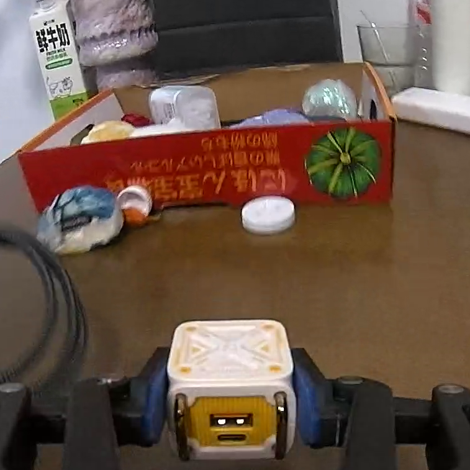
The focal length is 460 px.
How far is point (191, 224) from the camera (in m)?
0.363
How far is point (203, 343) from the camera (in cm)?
12.0
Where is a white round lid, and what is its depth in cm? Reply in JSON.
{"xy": [267, 216], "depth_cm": 33.9}
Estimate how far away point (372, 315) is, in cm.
24.7
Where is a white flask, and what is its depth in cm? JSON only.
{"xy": [451, 13], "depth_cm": 45.2}
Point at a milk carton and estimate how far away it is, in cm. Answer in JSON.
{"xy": [56, 56], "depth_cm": 66.6}
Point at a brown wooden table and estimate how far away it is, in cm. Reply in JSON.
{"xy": [385, 274], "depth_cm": 27.5}
